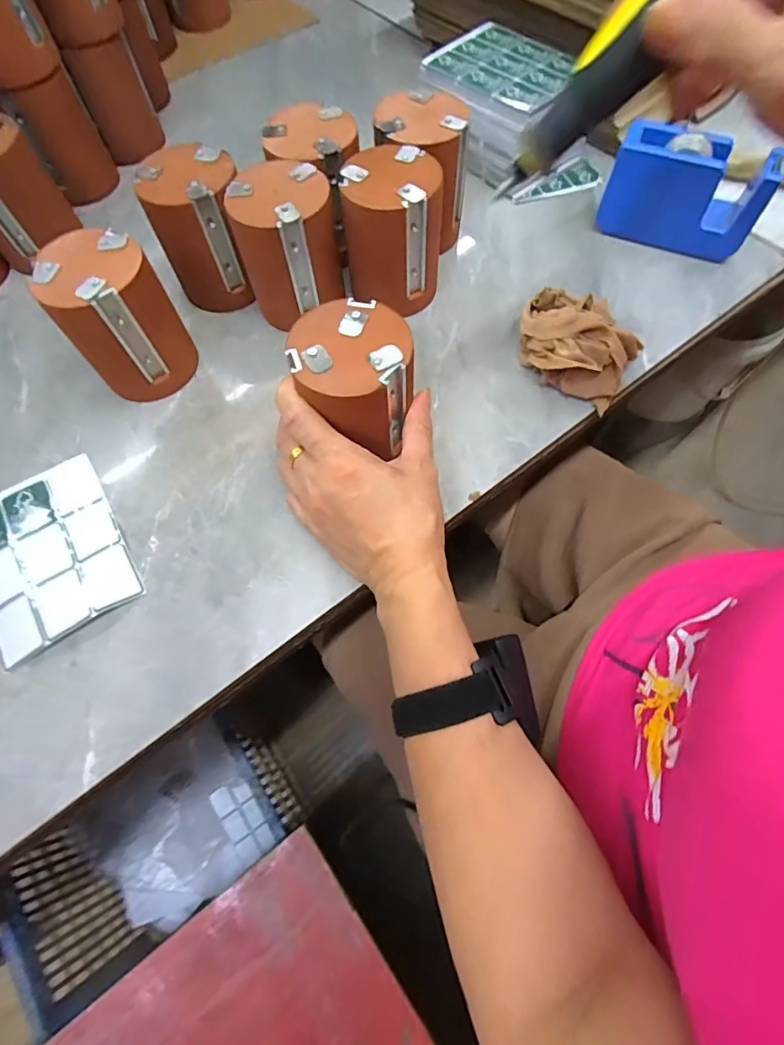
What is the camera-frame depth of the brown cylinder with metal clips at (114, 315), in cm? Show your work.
Edges: (57, 238), (182, 388)
Real size across the view ≈ 15.3 cm
Apparent size = √((182 − 57)² + (388 − 238)²) = 195 px
Focal length ≈ 480 px
Distance from the camera = focal length × real size ÷ apparent size = 480 × 15.3 ÷ 195 = 37.7 cm
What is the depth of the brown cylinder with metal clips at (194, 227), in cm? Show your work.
Edges: (185, 143), (209, 312)
Real size across the view ≈ 14.7 cm
Apparent size = √((209 − 185)² + (312 − 143)²) = 171 px
Distance from the camera = focal length × real size ÷ apparent size = 480 × 14.7 ÷ 171 = 41.3 cm
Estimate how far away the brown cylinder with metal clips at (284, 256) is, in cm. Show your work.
Edges: (264, 160), (311, 309)
Real size across the view ≈ 13.1 cm
Apparent size = √((311 − 264)² + (309 − 160)²) = 156 px
Distance from the camera = focal length × real size ÷ apparent size = 480 × 13.1 ÷ 156 = 40.3 cm
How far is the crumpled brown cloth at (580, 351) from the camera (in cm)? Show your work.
Edges: (523, 309), (626, 368)
Real size across the view ≈ 9.8 cm
Apparent size = √((626 − 523)² + (368 − 309)²) = 119 px
Distance from the camera = focal length × real size ÷ apparent size = 480 × 9.8 ÷ 119 = 39.5 cm
